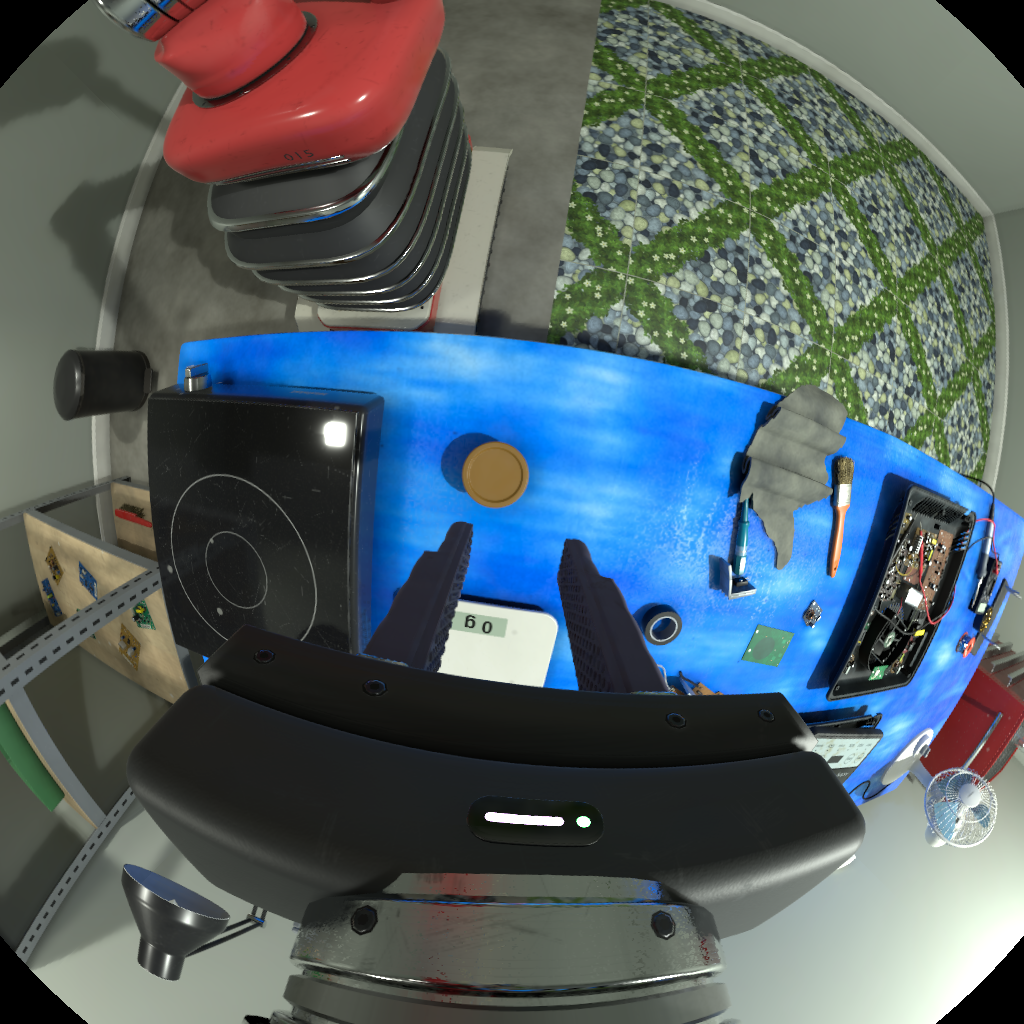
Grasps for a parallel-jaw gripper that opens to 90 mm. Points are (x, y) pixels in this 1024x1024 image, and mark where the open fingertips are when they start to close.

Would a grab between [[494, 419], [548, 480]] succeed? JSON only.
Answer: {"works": false, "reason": "slips"}

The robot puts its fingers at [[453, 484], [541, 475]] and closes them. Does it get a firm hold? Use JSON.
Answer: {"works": true}

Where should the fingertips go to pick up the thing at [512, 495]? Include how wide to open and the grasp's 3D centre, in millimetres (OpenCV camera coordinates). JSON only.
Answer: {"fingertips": [[455, 458], [536, 482]], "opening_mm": 81, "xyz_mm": [-15, -39, 379]}

